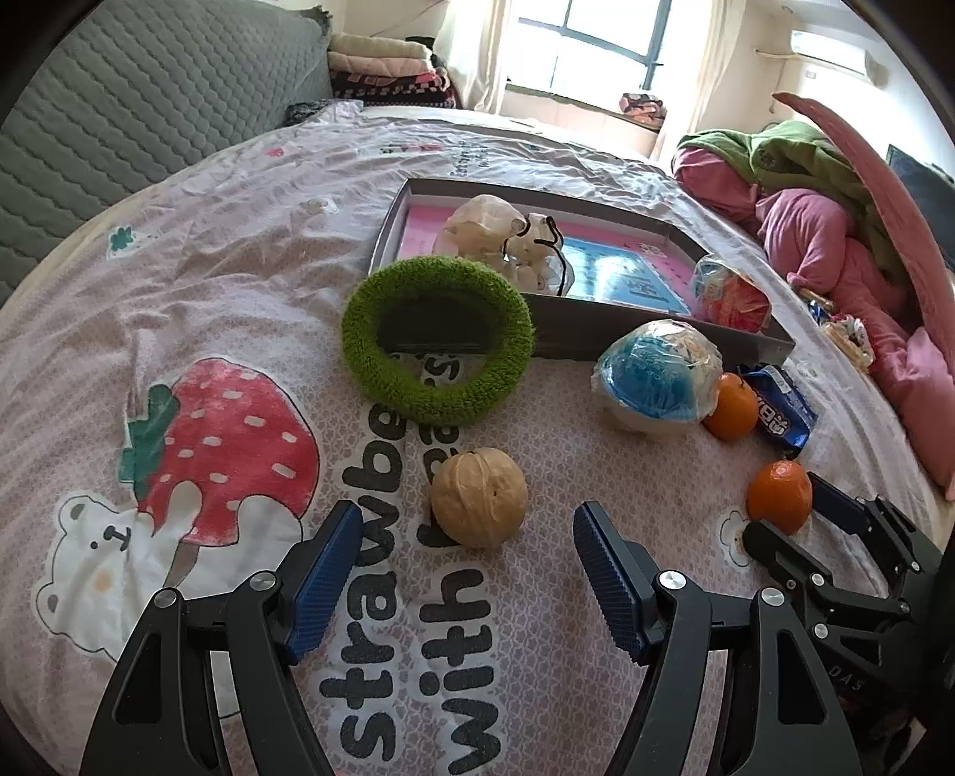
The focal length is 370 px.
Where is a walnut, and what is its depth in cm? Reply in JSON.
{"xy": [478, 498], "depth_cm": 11.2}
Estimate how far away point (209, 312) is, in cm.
17.0
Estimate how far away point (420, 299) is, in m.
0.149
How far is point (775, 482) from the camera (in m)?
0.132
